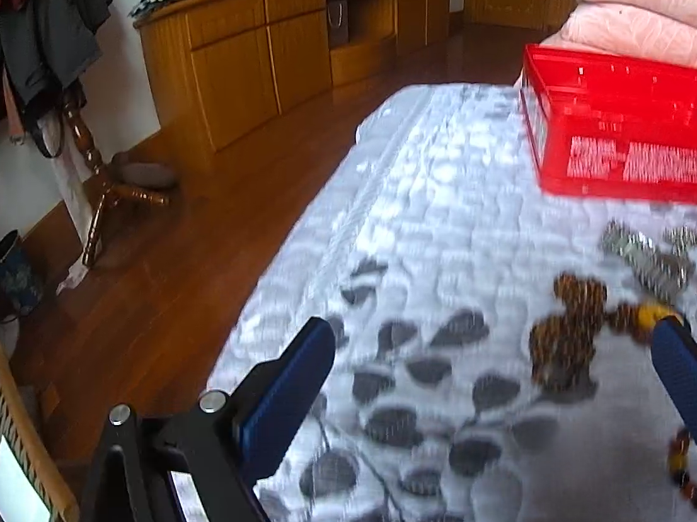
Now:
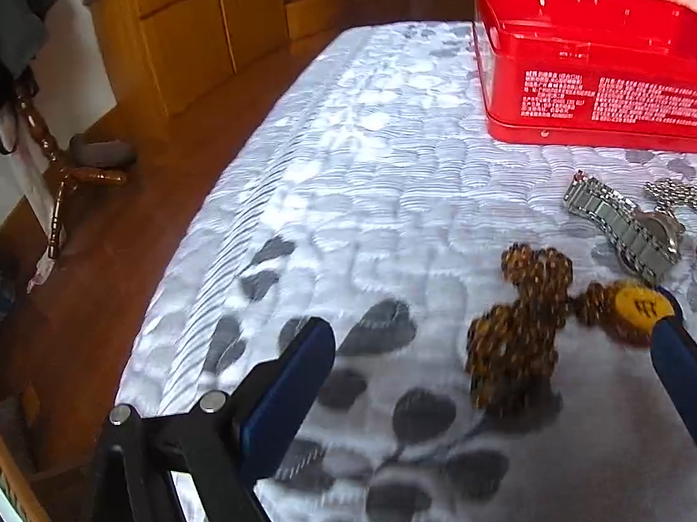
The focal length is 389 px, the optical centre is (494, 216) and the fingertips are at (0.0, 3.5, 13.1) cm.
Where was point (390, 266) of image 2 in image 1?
[467, 285]
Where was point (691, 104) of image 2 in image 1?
out of view
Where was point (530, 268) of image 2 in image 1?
[575, 290]
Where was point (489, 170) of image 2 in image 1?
[541, 216]
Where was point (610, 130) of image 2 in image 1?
[639, 186]
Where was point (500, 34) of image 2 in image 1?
[551, 107]
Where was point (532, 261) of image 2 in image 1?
[576, 285]
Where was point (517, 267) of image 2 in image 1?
[565, 289]
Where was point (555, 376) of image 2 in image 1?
[593, 365]
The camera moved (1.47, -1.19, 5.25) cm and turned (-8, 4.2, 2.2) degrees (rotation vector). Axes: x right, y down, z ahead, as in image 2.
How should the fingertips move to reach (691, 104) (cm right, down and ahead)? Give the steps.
In image 1: out of view, so can't triangulate
Depth ≈ 21.8 cm
Right of the camera ≈ 12.6 cm
Down from the camera ≈ -7.2 cm
From the fingertips = (right, down, depth) - fingertips = (12.6, -7.2, 21.8) - (0.0, 3.5, 13.1) = (12.6, -10.7, 8.7) cm
If I closed now, would that point be between the fingertips? no
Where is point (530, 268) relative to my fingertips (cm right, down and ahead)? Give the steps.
In image 1: (575, 290)
Lens distortion: small
Corrected for the turn = (575, 290) rotated by (8, -4.2, -2.2) degrees = (546, 232)
Parallax in y = 232 - 268 = -36 px
Pixels from centre = 232 - 216 = 16 px
Depth = (focal length * move down - pixels from centre * move ahead) / parallax = (389 * (-1.19) - 16 * 5.25) / (-36) = (-462.91 - 84) / (-36) = -546.91 / (-36) = 15.2 cm
Right of the camera = (x - centre x) * depth / focal length = (530 - 494) * 15.2 / 389 = 1.4 cm
Down from the camera = (y - centre y) * depth / focal length = (268 - 216) * 15.2 / 389 = 2.0 cm
From the fingertips = (right, down, depth) - fingertips = (1.4, 2.0, 15.2) - (0.0, 3.5, 13.1) = (1.4, -1.5, 2.1) cm
If I closed now, would that point be between the fingertips? no
